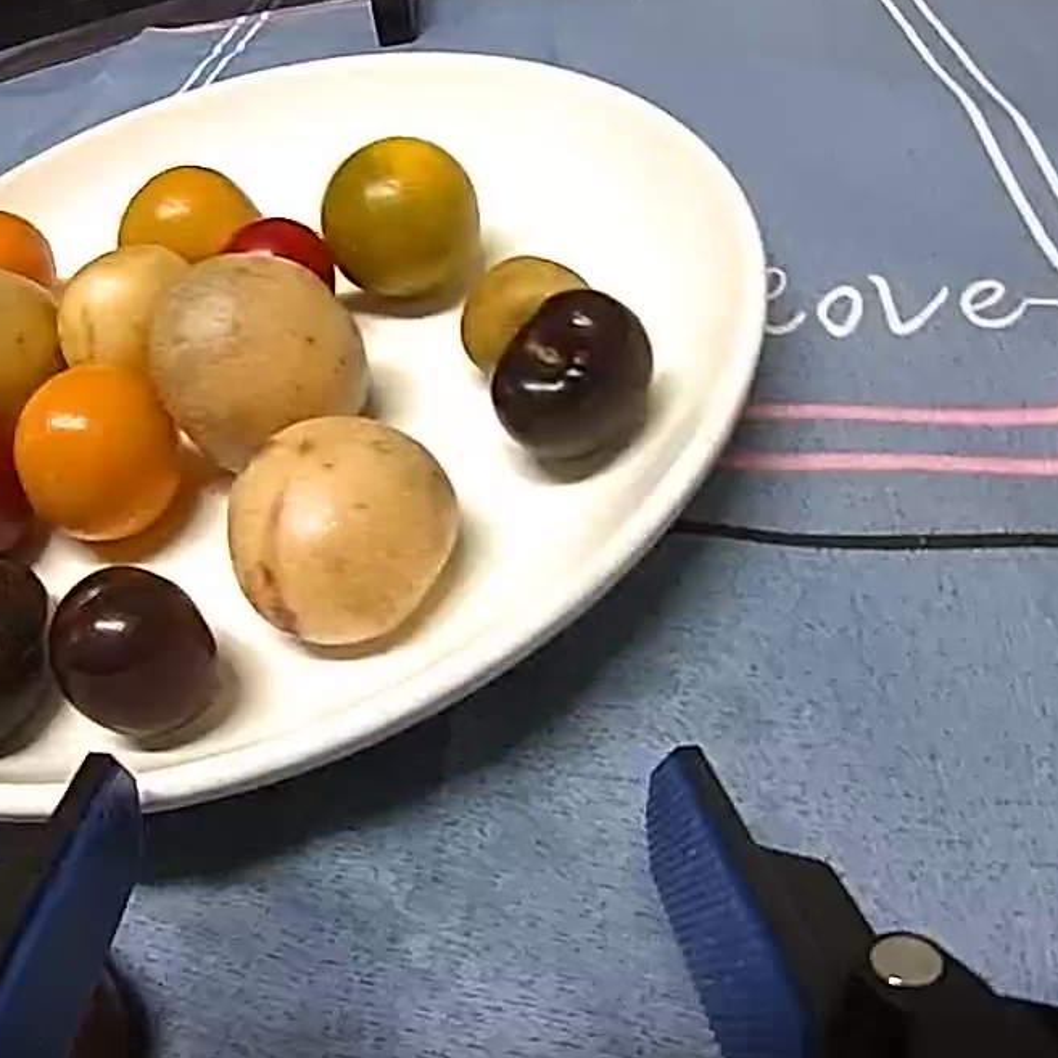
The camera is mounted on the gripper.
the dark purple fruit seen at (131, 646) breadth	29 millimetres
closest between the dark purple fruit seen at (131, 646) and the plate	the dark purple fruit
